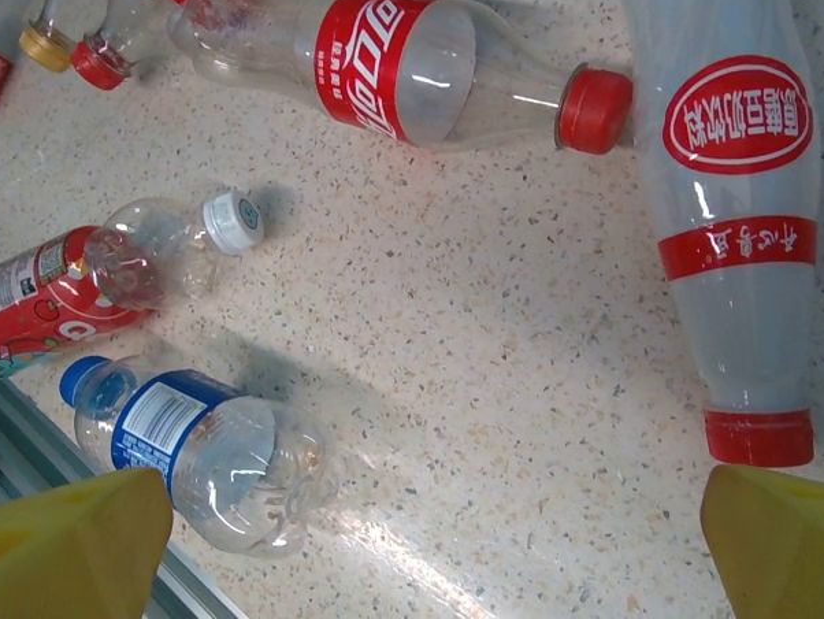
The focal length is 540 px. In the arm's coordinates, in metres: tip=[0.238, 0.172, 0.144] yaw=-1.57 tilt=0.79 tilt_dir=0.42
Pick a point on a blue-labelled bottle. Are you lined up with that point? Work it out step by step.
Blue-labelled bottle: at (192, 448)
Going straight down, the gripper lands at: (563, 458)
Offset right in the image ≈ -0.136 m
Offset up in the image ≈ 0.005 m
Image right, in the arm's axes = (cos(yaw), sin(yaw)) = (cos(-1.57), sin(-1.57)) = (0.001, -1.000)
Image up, in the arm's axes = (-sin(yaw), cos(yaw)) = (1.000, 0.001)
Move = offset right × image right + offset up × image up = -0.136 × (0.001, -1.000) + 0.005 × (1.000, 0.001) = (0.005, 0.136) m
Goal = tip + move = (0.238, 0.172) + (0.005, 0.136) = (0.243, 0.308) m
Length of the move = √(0.005² + 0.136²) = 0.136 m
Lined up (within 0.02 m)? 0.136 ≥ 0.02, so no
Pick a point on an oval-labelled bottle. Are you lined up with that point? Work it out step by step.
Oval-labelled bottle: at (732, 208)
Going straight down, the gripper lands at: (563, 458)
Offset right in the image ≈ 0.064 m
Offset up in the image ≈ 0.076 m
Image right, in the arm's axes = (cos(yaw), sin(yaw)) = (cos(-1.57), sin(-1.57)) = (0.001, -1.000)
Image up, in the arm's axes = (-sin(yaw), cos(yaw)) = (1.000, 0.001)
Move = offset right × image right + offset up × image up = 0.064 × (0.001, -1.000) + 0.076 × (1.000, 0.001) = (0.076, -0.064) m
Goal = tip + move = (0.238, 0.172) + (0.076, -0.064) = (0.314, 0.108) m
Length of the move = √(0.076² + (-0.064)²) = 0.099 m
Lined up (within 0.02 m)? 0.099 ≥ 0.02, so no
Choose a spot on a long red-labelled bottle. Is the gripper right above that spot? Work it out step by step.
Long red-labelled bottle: at (397, 56)
Going straight down, the gripper lands at: (563, 458)
Offset right in the image ≈ -0.043 m
Offset up in the image ≈ 0.153 m
Image right, in the arm's axes = (cos(yaw), sin(yaw)) = (cos(-1.57), sin(-1.57)) = (0.001, -1.000)
Image up, in the arm's axes = (-sin(yaw), cos(yaw)) = (1.000, 0.001)
Move = offset right × image right + offset up × image up = -0.043 × (0.001, -1.000) + 0.153 × (1.000, 0.001) = (0.153, 0.043) m
Goal = tip + move = (0.238, 0.172) + (0.153, 0.043) = (0.391, 0.215) m
Length of the move = √(0.153² + 0.043²) = 0.159 m
Lined up (within 0.02 m)? 0.159 ≥ 0.02, so no
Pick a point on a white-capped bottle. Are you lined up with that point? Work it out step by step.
White-capped bottle: at (137, 256)
Going straight down, the gripper lands at: (563, 458)
Offset right in the image ≈ -0.204 m
Offset up in the image ≈ 0.100 m
Image right, in the arm's axes = (cos(yaw), sin(yaw)) = (cos(-1.57), sin(-1.57)) = (0.001, -1.000)
Image up, in the arm's axes = (-sin(yaw), cos(yaw)) = (1.000, 0.001)
Move = offset right × image right + offset up × image up = -0.204 × (0.001, -1.000) + 0.100 × (1.000, 0.001) = (0.100, 0.204) m
Goal = tip + move = (0.238, 0.172) + (0.100, 0.204) = (0.338, 0.376) m
Length of the move = √(0.100² + 0.204²) = 0.227 m
Lined up (within 0.02 m)? 0.227 ≥ 0.02, so no
